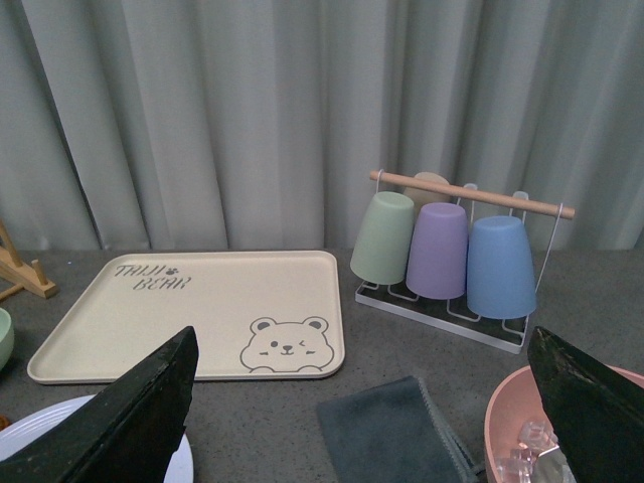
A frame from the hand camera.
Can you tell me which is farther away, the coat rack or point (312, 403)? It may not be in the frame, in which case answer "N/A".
N/A

Give the depth of the pink bowl relative to the camera. Roughly is fine. It may not be in the frame, in which case answer "N/A".
approximately 344 millimetres

What's the distance from my viewpoint to the cup rack? Roughly is fine. It may not be in the frame, in which case answer "N/A".
approximately 492 millimetres

What's the distance to point (170, 183) from the camera position? Roughly is fine.
approximately 647 millimetres

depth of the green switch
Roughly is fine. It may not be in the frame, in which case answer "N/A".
N/A

how far is it point (418, 331) to point (12, 142)
Roughly is fine.
approximately 669 millimetres

